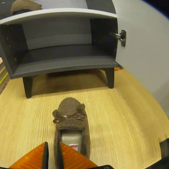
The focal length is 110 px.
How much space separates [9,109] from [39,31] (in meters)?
0.433

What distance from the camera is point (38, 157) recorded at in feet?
0.260

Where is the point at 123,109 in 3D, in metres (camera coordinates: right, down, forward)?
(0.125, 0.080, 0.305)

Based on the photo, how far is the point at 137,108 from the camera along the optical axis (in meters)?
0.312

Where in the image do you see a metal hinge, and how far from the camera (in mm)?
[121,37], 258 mm

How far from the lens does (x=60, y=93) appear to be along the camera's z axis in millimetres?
356

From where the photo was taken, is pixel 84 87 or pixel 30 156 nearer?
pixel 30 156

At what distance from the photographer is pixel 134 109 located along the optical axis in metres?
0.306

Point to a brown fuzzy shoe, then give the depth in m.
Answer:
[71, 122], 0.176 m

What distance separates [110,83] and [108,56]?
0.109 m

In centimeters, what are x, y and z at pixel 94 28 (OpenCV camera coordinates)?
(7.5, -31.3, 45.1)

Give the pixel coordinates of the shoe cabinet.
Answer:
(55, 29)

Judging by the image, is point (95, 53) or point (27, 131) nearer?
point (27, 131)

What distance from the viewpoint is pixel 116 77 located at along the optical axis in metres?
0.473

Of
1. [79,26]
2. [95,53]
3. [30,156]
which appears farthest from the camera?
[79,26]

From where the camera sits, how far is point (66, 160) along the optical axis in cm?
8.1

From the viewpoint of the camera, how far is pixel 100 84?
16.23 inches

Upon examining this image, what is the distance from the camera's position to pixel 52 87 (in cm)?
38.4

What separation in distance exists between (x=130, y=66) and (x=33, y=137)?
0.325 m

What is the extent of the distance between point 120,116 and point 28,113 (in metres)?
0.276
